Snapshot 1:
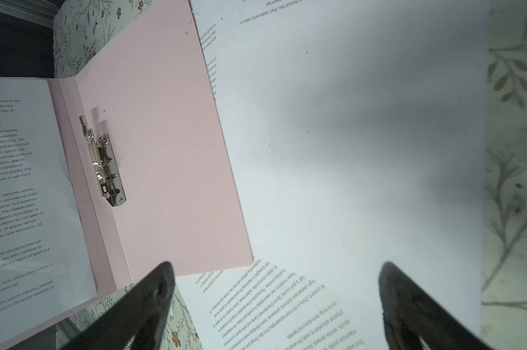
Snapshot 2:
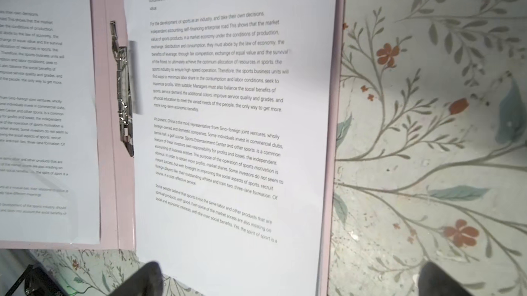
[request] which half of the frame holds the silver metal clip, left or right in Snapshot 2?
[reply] Left.
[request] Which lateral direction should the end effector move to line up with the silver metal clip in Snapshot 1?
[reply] Left.
